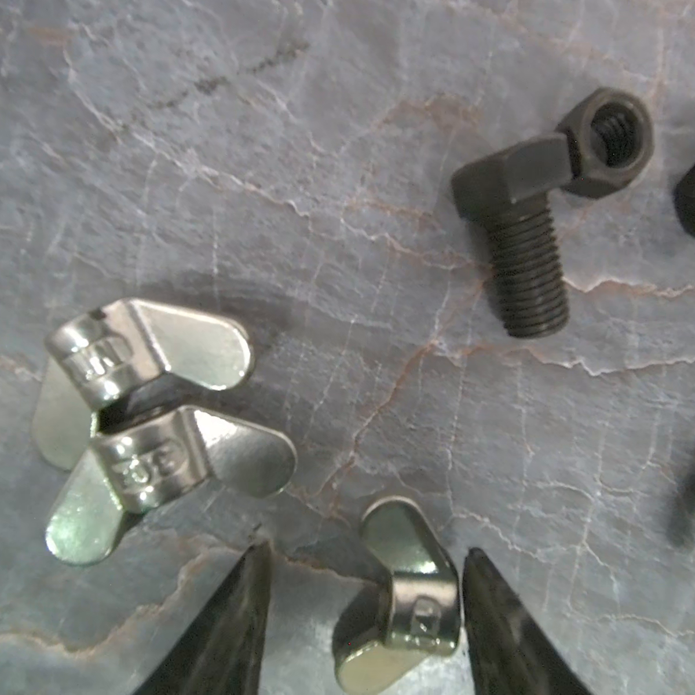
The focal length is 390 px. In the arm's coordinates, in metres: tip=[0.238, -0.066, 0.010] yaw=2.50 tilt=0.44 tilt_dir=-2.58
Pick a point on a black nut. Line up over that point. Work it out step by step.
Black nut: at (610, 147)
Spot straight below the gripper: (354, 549)
Gap right in the image ≈ 0.066 m
Gap up in the image ≈ 0.097 m
Image right, in the arm's axes = (cos(yaw), sin(yaw)) = (cos(2.50), sin(2.50)) = (-0.801, 0.598)
Image up, in the arm's axes = (-sin(yaw), cos(yaw)) = (-0.598, -0.801)
Move = gap right × image right + gap up × image up = 0.066 × (-0.801, 0.598) + 0.097 × (-0.598, -0.801) = (-0.111, -0.038) m
Goal = tip + move = (0.238, -0.066) + (-0.111, -0.038) = (0.127, -0.104) m
Length of the move = √((-0.111)² + (-0.038)²) = 0.117 m
Lined up before the move (within 0.02 m)? 0.117 ≥ 0.02, so no
